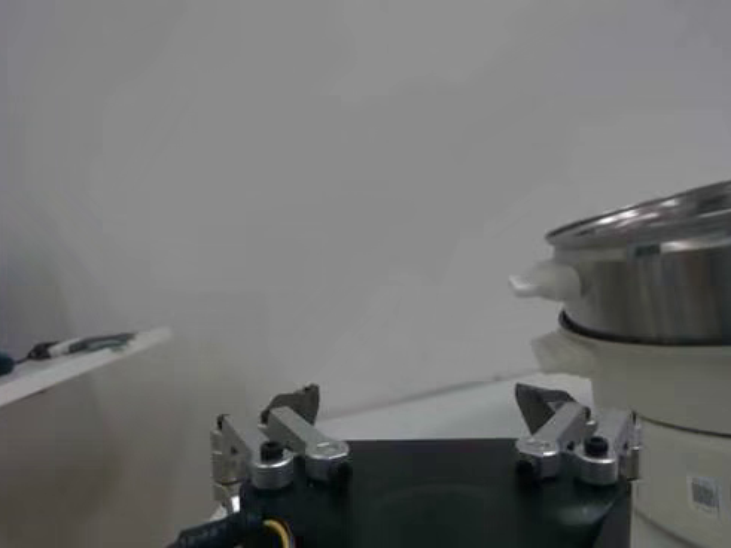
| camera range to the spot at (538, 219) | 70.9 cm |
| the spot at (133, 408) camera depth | 83.7 cm |
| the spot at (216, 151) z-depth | 77.5 cm |
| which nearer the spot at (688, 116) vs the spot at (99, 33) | The spot at (688, 116) |
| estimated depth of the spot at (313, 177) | 75.6 cm |
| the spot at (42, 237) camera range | 83.1 cm |
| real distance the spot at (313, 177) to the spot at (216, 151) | 15.9 cm |
